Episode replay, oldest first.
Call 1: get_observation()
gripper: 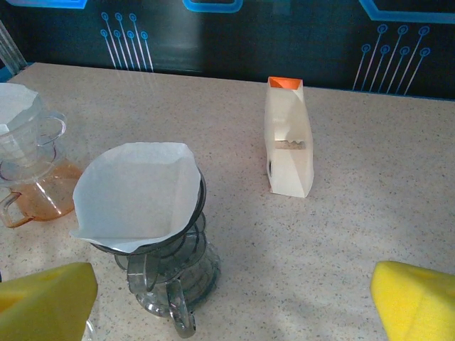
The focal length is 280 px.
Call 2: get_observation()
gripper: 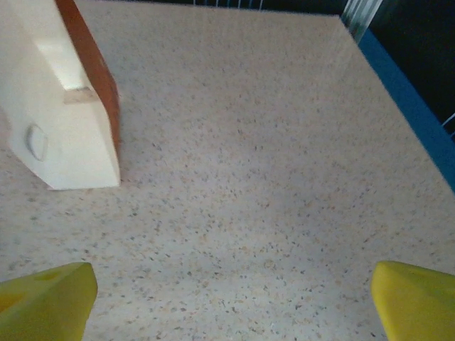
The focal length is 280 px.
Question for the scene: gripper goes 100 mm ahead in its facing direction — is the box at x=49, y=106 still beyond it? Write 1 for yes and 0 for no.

1

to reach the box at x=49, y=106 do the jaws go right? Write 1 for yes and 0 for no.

0

